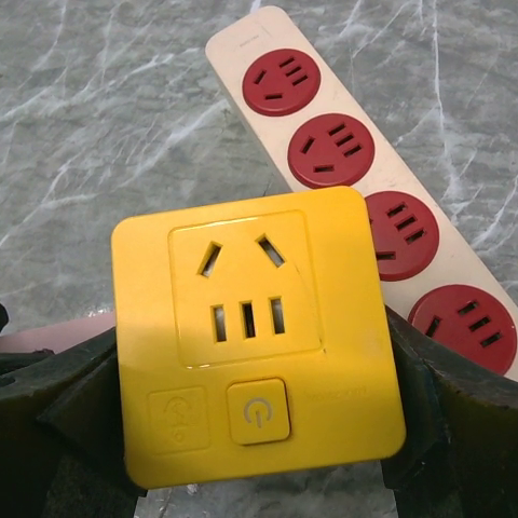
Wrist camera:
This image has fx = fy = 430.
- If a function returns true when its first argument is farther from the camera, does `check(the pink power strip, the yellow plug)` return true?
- yes
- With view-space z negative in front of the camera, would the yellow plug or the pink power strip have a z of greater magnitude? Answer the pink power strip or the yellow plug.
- the pink power strip
